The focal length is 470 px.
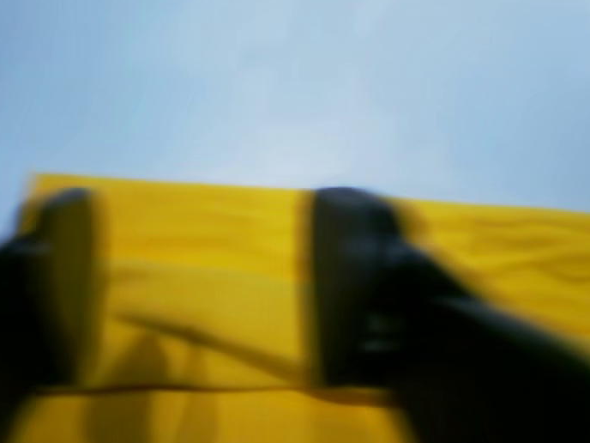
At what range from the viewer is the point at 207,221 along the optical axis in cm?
24.6

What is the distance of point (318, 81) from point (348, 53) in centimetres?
2.8

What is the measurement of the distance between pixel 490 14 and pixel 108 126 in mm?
259

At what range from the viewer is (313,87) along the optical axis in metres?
0.288

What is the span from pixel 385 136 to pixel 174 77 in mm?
130

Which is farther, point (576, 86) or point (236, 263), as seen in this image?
point (576, 86)

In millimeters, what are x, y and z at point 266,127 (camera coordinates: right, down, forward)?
(-18, -55, 274)

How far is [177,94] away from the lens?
0.265 m

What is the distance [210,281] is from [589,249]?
0.215m

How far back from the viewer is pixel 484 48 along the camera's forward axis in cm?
32.6

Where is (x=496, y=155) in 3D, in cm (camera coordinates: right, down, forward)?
(11.8, -3.9, 30.8)

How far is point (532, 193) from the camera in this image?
1.005 ft

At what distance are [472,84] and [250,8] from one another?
147mm

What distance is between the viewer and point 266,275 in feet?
0.797

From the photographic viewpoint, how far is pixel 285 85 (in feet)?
0.932

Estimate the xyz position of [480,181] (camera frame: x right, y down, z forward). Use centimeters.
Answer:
(10.7, -2.3, 30.0)

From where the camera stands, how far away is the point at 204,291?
0.743ft

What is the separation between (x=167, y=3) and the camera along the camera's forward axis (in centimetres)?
27.7
